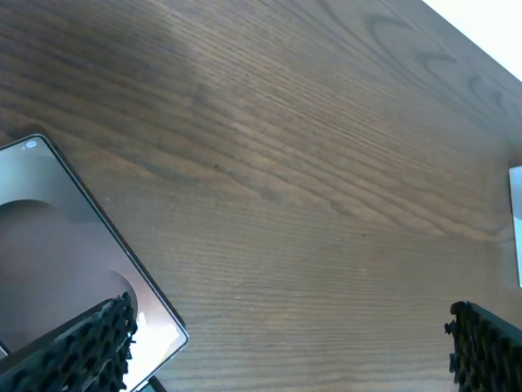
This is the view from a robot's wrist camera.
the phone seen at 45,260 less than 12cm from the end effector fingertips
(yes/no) No.
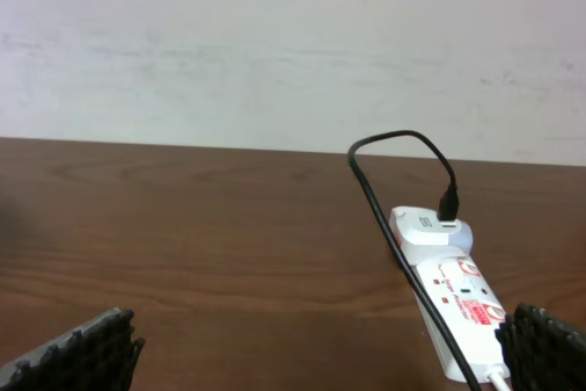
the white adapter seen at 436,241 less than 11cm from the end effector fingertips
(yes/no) No.
